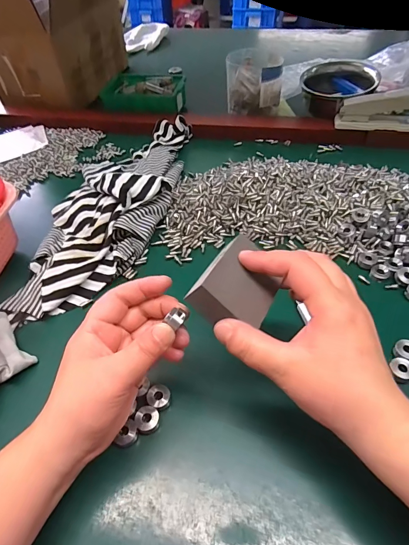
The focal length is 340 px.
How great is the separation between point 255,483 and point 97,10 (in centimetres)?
81.9

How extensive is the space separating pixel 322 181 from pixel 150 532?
1.423 feet

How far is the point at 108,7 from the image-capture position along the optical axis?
69.9 cm

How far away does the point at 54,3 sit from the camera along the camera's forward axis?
1.795 ft

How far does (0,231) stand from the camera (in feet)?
1.257

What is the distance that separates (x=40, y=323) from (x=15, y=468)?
0.565ft

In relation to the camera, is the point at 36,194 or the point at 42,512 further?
the point at 36,194

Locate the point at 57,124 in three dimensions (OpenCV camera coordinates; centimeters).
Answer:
(-27.4, -27.7, 63.9)

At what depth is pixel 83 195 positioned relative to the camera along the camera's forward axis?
460 mm

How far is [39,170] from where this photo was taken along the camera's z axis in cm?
55.2

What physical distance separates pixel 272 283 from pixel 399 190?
29.0 centimetres

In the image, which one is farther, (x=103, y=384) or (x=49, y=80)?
(x=49, y=80)

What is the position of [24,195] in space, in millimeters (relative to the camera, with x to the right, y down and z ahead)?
(-271, -117, 517)

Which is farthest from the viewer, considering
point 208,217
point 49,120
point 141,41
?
point 141,41

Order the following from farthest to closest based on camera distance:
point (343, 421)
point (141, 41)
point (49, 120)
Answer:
point (141, 41) > point (49, 120) > point (343, 421)

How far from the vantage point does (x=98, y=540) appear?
9.26 inches

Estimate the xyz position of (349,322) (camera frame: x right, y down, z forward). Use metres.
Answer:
(0.086, 0.030, 0.204)

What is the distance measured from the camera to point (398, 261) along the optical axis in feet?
1.245

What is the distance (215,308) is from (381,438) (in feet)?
0.390

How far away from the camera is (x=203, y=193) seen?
1.507 ft

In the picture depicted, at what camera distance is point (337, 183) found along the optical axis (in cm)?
46.5

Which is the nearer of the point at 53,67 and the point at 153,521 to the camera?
the point at 153,521

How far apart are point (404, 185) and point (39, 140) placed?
1.908 feet
